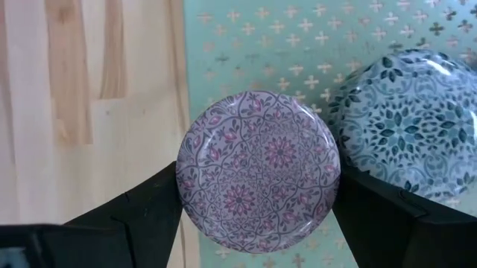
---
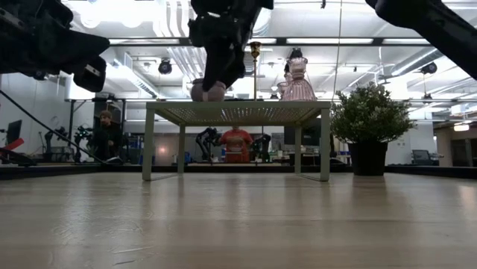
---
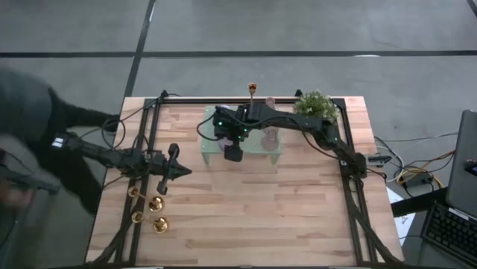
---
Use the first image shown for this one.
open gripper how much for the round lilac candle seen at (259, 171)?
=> 6.0 centimeters
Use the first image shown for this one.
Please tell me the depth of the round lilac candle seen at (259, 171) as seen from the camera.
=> 8.9 centimeters
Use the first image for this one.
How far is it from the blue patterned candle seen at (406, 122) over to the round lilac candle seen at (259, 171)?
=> 5.7 centimeters
